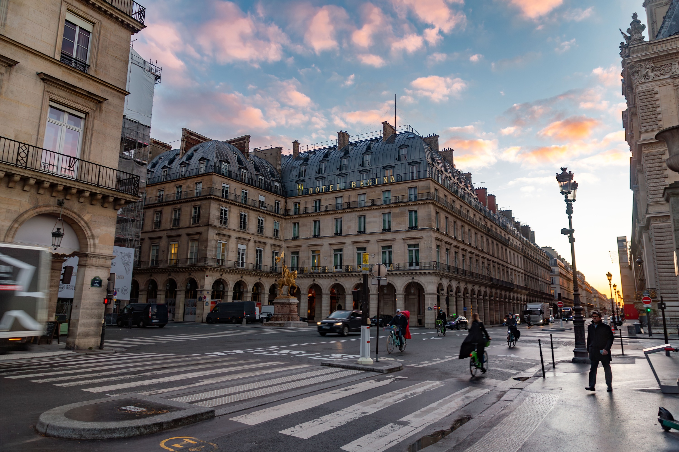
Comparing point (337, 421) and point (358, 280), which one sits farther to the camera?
point (358, 280)

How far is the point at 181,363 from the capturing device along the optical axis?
38.3 ft

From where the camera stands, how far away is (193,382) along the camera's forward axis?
8672 mm

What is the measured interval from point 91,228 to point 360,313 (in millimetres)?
16432

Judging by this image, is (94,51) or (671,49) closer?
(94,51)

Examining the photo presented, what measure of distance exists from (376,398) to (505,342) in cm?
1758

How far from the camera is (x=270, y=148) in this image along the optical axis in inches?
2484

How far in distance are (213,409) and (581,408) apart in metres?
5.91

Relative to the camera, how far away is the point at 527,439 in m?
5.33

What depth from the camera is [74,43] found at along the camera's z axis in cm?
1533

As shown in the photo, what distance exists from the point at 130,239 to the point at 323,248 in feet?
73.4

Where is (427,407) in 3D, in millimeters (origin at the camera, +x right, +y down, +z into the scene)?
(1507, 3120, 7164)

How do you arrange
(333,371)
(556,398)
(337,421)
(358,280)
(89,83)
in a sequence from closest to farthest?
1. (337,421)
2. (556,398)
3. (333,371)
4. (89,83)
5. (358,280)

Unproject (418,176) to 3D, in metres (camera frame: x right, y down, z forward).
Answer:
(9.35, -5.79, 49.16)

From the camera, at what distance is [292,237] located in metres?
56.4

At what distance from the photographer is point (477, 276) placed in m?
58.0

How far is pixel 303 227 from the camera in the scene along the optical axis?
184 ft

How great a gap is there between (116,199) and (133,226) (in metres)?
32.2

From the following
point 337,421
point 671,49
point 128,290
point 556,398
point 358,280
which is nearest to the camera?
point 337,421

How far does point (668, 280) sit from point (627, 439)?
3087 cm

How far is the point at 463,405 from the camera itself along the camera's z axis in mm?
7391

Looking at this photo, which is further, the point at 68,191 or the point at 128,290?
the point at 128,290

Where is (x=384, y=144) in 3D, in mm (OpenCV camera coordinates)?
(5808, -10556, 54156)
